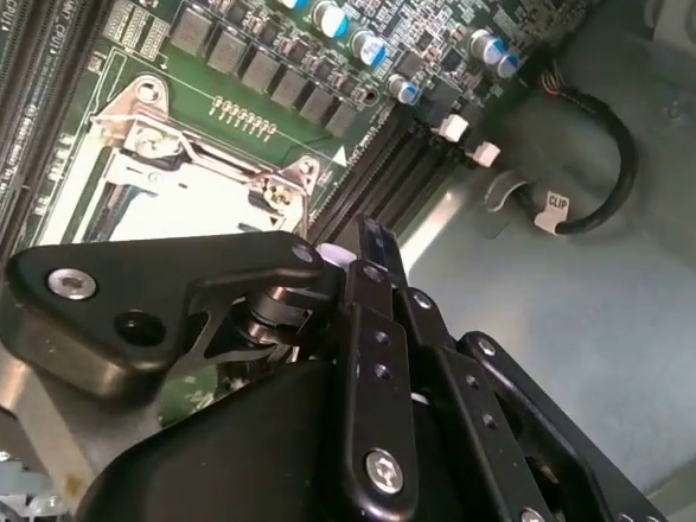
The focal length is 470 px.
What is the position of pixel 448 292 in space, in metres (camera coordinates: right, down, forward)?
(0.043, 0.013, 0.198)

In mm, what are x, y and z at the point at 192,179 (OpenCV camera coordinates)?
(-50, -26, 151)

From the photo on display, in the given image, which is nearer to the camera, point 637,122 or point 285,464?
point 285,464

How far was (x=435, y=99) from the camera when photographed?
0.160 meters

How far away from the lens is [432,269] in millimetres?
207

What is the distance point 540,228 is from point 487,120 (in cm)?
4.7

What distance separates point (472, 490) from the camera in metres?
0.070

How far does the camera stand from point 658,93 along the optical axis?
0.466 ft

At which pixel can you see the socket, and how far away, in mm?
(152,165), 144 mm

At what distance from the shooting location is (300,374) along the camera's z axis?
8.3 centimetres

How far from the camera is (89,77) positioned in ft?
0.415

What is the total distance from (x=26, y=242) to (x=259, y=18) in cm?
10.1

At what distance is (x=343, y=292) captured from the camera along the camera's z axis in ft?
0.363

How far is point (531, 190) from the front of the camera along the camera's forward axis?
17.7 cm

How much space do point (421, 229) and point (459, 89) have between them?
0.209ft

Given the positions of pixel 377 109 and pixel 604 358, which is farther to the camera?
pixel 377 109

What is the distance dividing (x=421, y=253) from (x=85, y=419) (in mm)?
168

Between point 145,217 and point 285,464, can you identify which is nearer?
point 285,464
